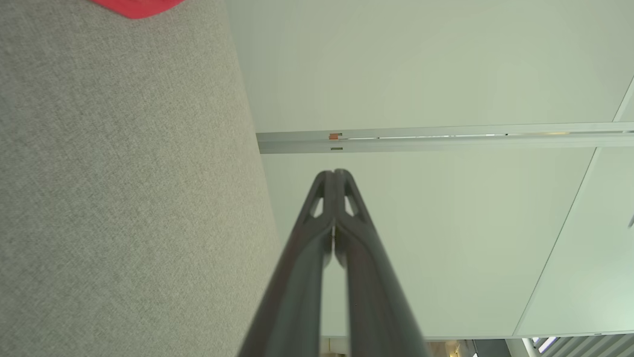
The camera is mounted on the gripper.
[request] Taking depth into account, what's the distance between the spot at (157, 120) and the spot at (143, 49)? Answer in a sentence.
[reply] The Euclidean distance from the spot at (157, 120) to the spot at (143, 49) measures 0.052 m.
[request] Taking depth into account, what's the distance between the spot at (272, 137) and the spot at (87, 339)? Answer in a sentence.
[reply] The Euclidean distance from the spot at (272, 137) to the spot at (87, 339) measures 0.696 m.
[request] Taking depth into account, what's the distance between the spot at (37, 312) and the spot at (11, 157)? Answer in a sentence.
[reply] The Euclidean distance from the spot at (37, 312) to the spot at (11, 157) measures 0.080 m.
[request] Given the spot at (11, 157) and the spot at (157, 120), return the one closer to the camera. Answer in a sentence.
[reply] Measured from the camera, the closer of the spot at (11, 157) and the spot at (157, 120) is the spot at (11, 157).
[request] Which object, the spot at (143, 49) or the spot at (272, 137), has more distance to the camera? Answer in a sentence.
[reply] Of the spot at (143, 49) and the spot at (272, 137), the one with the larger depth is the spot at (272, 137).
[request] Guess how far the spot at (87, 339) is from the lens. Answer in a sentence.
[reply] The z-distance from the camera to the spot at (87, 339) is 0.176 m.
